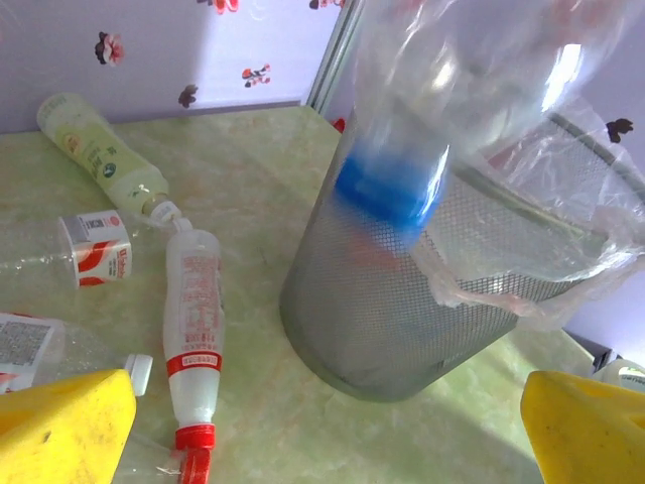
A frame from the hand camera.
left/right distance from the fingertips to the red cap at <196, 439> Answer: 10.2 centimetres left
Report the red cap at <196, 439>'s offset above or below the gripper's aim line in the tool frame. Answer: 21.2 centimetres down
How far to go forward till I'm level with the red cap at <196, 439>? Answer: roughly 12.3 centimetres
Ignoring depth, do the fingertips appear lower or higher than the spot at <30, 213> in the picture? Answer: lower
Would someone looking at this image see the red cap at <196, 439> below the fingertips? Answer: yes
